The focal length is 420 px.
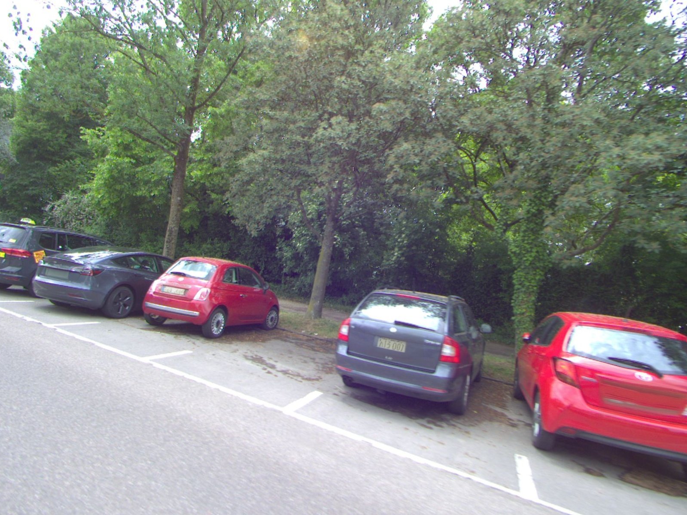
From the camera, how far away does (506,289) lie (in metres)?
14.1

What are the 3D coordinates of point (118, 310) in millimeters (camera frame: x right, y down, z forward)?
(-4626, 1039, 8619)

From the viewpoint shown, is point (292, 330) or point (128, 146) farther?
point (128, 146)

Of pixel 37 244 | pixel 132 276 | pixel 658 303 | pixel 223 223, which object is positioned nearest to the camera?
pixel 132 276

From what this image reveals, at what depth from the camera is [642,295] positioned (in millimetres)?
11873

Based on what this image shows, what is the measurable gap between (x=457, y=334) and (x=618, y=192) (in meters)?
3.65

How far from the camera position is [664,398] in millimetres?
3992

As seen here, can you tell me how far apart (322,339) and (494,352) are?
15.4 feet

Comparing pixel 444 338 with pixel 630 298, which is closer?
pixel 444 338

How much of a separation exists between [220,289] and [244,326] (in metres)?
2.20

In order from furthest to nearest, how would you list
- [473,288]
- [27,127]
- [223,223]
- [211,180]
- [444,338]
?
[27,127] > [223,223] > [211,180] > [473,288] > [444,338]

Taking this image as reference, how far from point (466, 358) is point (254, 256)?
612 inches

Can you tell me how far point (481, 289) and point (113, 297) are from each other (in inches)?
441

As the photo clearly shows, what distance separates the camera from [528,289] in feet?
28.6

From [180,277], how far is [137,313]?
2.34 metres

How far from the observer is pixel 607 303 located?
1216 cm

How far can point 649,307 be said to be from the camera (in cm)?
1171

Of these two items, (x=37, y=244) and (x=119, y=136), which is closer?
(x=37, y=244)

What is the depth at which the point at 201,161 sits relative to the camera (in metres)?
21.0

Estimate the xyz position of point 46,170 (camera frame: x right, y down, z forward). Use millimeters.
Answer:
(-20367, -5705, 28962)

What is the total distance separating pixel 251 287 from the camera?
934 centimetres

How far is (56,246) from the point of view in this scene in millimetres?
10080

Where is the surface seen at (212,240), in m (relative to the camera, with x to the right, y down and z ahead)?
(-6.71, -0.79, 21.62)
